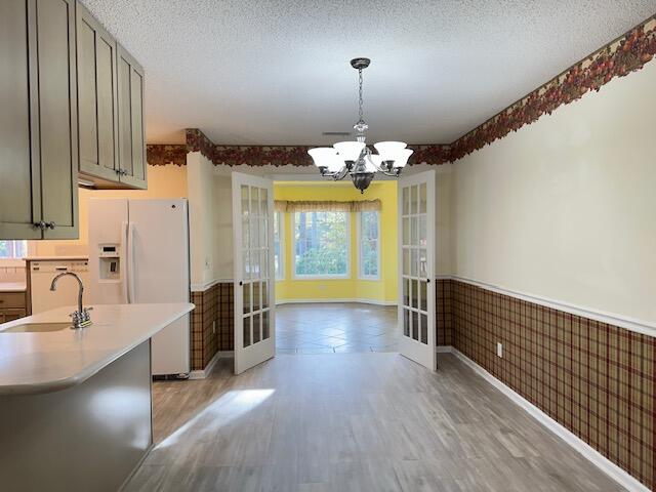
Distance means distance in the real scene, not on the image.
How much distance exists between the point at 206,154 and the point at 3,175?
332cm

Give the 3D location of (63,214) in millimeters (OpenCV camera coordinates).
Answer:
(-1068, -126, 1834)

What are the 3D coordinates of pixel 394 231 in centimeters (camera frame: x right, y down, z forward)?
(124, -28, 855)

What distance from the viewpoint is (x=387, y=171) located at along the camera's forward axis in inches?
113

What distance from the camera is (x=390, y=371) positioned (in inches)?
179

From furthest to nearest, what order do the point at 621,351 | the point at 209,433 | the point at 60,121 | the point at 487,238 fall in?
the point at 487,238
the point at 209,433
the point at 621,351
the point at 60,121

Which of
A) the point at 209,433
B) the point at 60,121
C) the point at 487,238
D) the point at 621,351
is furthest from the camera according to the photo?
the point at 487,238

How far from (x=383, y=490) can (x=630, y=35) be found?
269cm

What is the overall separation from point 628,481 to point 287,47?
116 inches

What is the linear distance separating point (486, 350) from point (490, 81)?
2.43 m

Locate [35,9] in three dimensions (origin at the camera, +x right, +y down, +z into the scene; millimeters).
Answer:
(-1075, -868, 1671)

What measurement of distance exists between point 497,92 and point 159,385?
3788 mm

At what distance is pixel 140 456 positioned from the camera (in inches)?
108

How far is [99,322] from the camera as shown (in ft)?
8.14

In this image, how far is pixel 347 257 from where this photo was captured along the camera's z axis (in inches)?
365

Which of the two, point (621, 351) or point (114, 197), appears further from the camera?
point (114, 197)

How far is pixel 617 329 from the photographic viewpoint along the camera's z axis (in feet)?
8.13

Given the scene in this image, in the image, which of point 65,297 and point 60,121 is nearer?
point 60,121

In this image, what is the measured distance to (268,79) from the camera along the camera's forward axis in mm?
2953

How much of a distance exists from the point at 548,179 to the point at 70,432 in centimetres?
316

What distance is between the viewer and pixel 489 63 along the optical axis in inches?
108

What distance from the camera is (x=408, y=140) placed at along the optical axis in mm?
5031

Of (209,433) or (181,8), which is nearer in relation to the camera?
(181,8)
